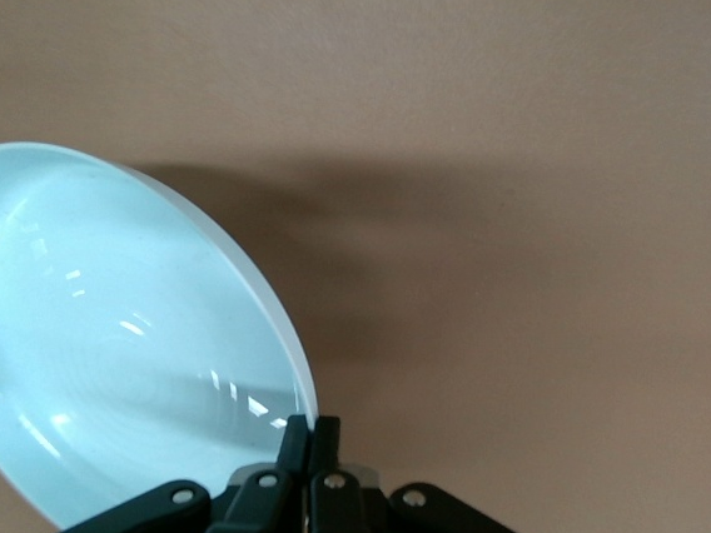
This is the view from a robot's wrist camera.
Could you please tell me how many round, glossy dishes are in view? There is one round, glossy dish in view.
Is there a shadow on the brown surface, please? Yes, there is.
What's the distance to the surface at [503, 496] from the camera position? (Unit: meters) 0.318 m.
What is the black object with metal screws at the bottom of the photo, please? A robotic gripper
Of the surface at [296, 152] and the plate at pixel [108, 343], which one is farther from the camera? The surface at [296, 152].
